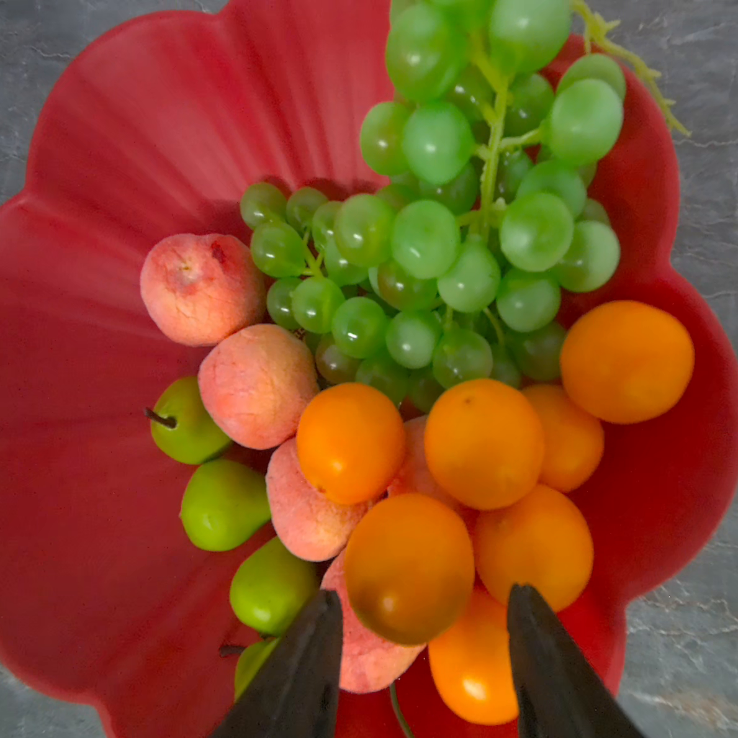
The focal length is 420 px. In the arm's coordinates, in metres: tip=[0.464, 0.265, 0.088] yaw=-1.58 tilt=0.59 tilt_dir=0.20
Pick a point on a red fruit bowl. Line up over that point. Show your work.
Red fruit bowl: at (197, 104)
Going straight down, the gripper lands at: (425, 609)
Gap right in the image ~ -0.092 m
Gap up in the image ~ 0.148 m
Image right, in the arm's axes = (cos(yaw), sin(yaw)) = (cos(-1.58), sin(-1.58)) = (-0.009, -1.000)
Image up, in the arm's axes = (-sin(yaw), cos(yaw)) = (1.000, -0.009)
Move = gap right * image right + gap up * image up = -0.092 * (-0.009, -1.000) + 0.148 * (1.000, -0.009) = (0.149, 0.091) m
Goal = tip + move = (0.464, 0.265) + (0.149, 0.091) = (0.613, 0.356) m
Length of the move = sqrt(0.149**2 + 0.091**2) = 0.175 m
Lined up before the move (within 0.02 m)? 0.175 >= 0.02, so no
